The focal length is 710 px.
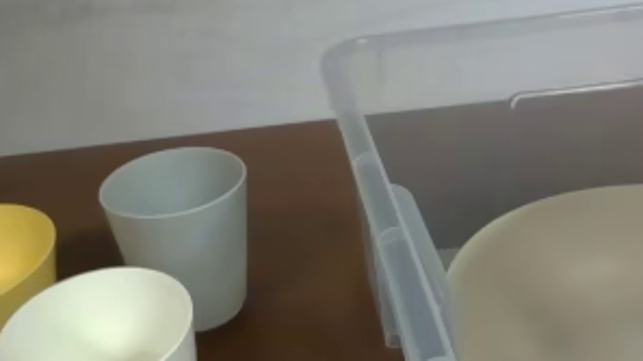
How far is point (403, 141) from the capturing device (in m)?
0.371

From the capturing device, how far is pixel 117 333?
0.981 ft

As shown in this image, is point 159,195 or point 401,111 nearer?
point 401,111

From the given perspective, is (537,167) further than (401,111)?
Yes

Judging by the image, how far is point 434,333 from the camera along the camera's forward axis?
0.129 meters

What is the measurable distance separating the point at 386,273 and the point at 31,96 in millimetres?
527

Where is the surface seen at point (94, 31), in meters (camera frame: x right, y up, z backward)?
(-0.190, 0.125, -0.577)

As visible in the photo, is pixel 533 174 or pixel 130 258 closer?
pixel 130 258

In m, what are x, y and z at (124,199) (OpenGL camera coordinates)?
(-0.106, -0.010, -0.369)

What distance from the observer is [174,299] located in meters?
0.280

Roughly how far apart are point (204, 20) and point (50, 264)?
278mm

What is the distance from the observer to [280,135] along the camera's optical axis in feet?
1.977

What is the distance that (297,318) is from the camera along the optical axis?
384 millimetres

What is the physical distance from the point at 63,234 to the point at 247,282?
0.168 m

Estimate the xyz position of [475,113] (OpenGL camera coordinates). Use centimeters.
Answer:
(7.6, 3.3, -36.9)

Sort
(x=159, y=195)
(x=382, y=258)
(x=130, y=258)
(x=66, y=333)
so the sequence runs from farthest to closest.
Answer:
(x=159, y=195), (x=130, y=258), (x=66, y=333), (x=382, y=258)

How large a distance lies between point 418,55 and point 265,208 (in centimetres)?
18.8

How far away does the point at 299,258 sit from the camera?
436 mm

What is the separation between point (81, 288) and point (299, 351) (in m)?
0.124

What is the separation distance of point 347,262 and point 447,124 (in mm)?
110

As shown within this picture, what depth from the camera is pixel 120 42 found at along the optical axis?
1.912ft

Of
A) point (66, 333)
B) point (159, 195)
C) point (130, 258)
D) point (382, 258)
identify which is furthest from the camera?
point (159, 195)

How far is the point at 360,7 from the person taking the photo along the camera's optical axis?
0.590m
